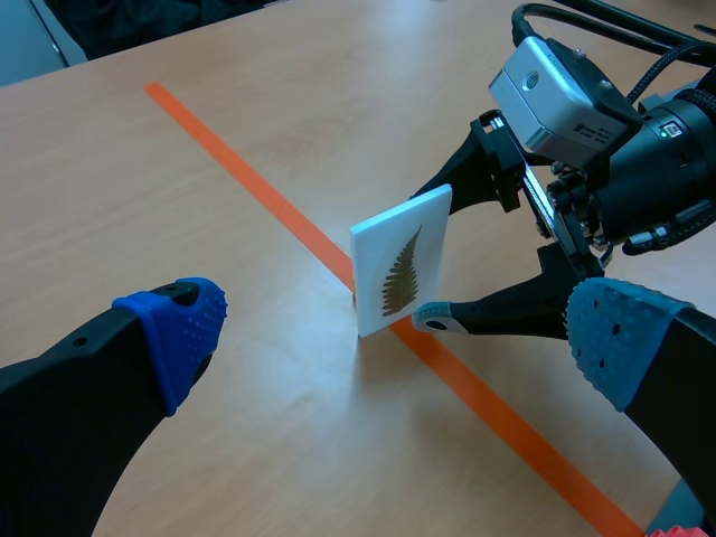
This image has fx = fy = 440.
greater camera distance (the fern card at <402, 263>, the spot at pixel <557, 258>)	the fern card at <402, 263>
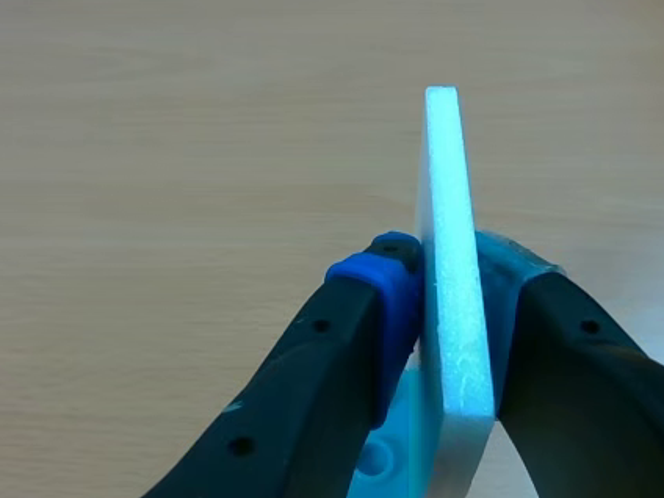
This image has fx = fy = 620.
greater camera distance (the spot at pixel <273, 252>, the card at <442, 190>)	the spot at pixel <273, 252>
